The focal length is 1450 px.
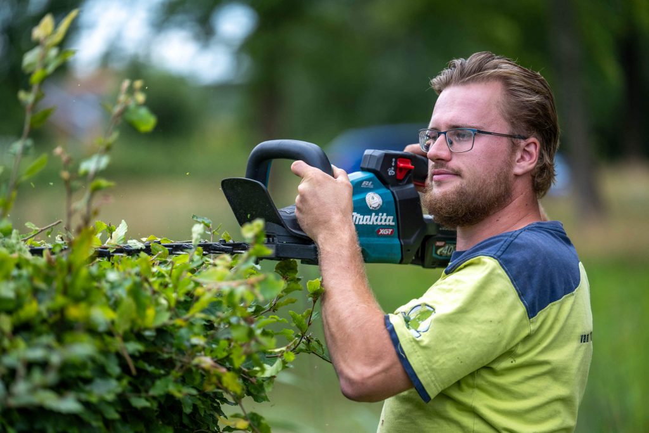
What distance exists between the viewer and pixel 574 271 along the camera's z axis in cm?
412

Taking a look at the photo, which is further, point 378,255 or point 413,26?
point 413,26

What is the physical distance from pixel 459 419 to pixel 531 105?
122cm

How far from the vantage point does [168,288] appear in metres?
2.93

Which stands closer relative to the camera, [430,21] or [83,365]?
[83,365]

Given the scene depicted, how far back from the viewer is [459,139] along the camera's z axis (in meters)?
4.54

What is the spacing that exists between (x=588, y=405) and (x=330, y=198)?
450 cm

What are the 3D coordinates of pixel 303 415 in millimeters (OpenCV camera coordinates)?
(-150, 1410, 10289)

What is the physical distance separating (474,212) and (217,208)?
1125 cm

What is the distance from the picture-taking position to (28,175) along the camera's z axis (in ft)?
8.29

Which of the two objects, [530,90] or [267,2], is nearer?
[530,90]

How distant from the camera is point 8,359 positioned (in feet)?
7.41

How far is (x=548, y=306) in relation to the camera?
3.90 metres

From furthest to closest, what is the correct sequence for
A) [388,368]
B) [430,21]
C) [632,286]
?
[430,21]
[632,286]
[388,368]

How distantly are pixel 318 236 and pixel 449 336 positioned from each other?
0.57 metres

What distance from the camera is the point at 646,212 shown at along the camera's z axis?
78.8ft

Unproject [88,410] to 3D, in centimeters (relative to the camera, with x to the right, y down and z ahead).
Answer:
(-42, 34, 257)

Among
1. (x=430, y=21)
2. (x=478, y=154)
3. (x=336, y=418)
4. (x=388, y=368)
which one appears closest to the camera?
(x=388, y=368)

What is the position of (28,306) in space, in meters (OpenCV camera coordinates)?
(-0.49, 0.15, 2.39)

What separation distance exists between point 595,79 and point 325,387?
26.7 meters

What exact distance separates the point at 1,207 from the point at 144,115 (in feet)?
1.00

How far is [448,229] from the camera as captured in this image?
5.19 metres

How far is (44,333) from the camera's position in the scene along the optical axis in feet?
7.93
